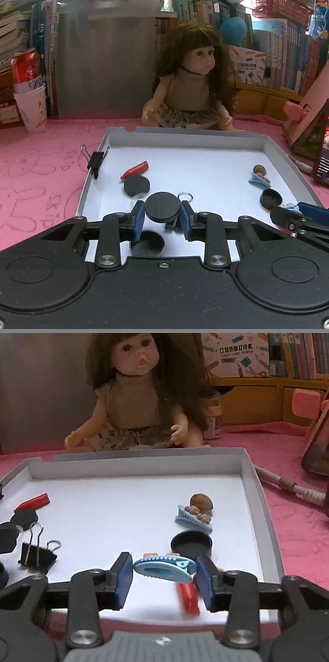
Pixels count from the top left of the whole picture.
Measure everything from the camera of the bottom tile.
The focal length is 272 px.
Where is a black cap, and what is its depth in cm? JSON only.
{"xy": [191, 546], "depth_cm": 21.7}
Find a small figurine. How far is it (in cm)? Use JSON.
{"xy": [198, 508], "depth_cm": 25.9}
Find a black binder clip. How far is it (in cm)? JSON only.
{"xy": [38, 552], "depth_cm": 21.5}
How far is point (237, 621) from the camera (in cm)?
6.4
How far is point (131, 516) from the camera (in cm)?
27.4
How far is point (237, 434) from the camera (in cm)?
44.2
